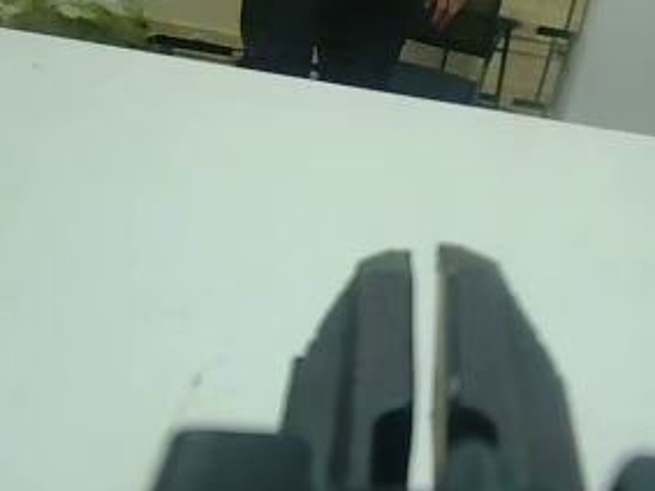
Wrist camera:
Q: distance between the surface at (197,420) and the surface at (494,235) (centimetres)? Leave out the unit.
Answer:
23.7
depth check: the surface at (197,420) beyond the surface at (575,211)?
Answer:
nope
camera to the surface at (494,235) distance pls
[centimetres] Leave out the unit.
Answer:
40.4
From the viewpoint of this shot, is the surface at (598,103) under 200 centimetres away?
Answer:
nope
